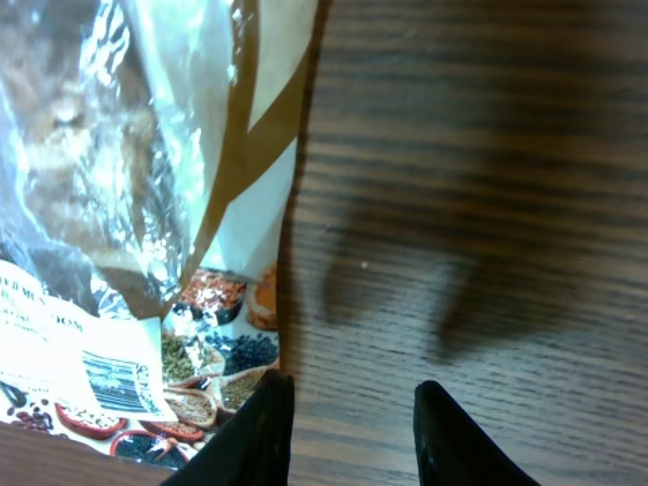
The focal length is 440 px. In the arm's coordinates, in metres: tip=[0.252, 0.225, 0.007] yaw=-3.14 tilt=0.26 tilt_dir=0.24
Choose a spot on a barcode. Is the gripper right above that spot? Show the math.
Barcode: at (119, 378)
Spot straight below the gripper: (372, 352)
Gap right in the picture ≈ -0.063 m
Gap up in the picture ≈ -0.010 m
Picture right, in the arm's axes = (cos(yaw), sin(yaw)) = (cos(-3.14), sin(-3.14)) = (-1.000, -0.002)
Picture up, in the arm's axes = (-sin(yaw), cos(yaw)) = (0.002, -1.000)
Move = gap right × picture right + gap up × picture up = -0.063 × (-1.000, -0.002) + (-0.010) × (0.002, -1.000) = (0.063, 0.010) m
Goal = tip + move = (0.252, 0.225) + (0.063, 0.010) = (0.315, 0.235) m
Length of the move = √(0.063² + 0.010²) = 0.064 m
Lined up (within 0.02 m)? 0.064 ≥ 0.02, so no
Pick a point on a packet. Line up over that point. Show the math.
Packet: at (115, 105)
Spot straight below the gripper: (372, 352)
Gap right in the picture ≈ -0.052 m
Gap up in the picture ≈ 0.058 m
Picture right, in the arm's axes = (cos(yaw), sin(yaw)) = (cos(-3.14), sin(-3.14)) = (-1.000, -0.002)
Picture up, in the arm's axes = (-sin(yaw), cos(yaw)) = (0.002, -1.000)
Move = gap right × picture right + gap up × picture up = -0.052 × (-1.000, -0.002) + 0.058 × (0.002, -1.000) = (0.052, -0.058) m
Goal = tip + move = (0.252, 0.225) + (0.052, -0.058) = (0.304, 0.167) m
Length of the move = √(0.052² + (-0.058)²) = 0.078 m
Lined up already (within 0.02 m)? 0.078 ≥ 0.02, so no
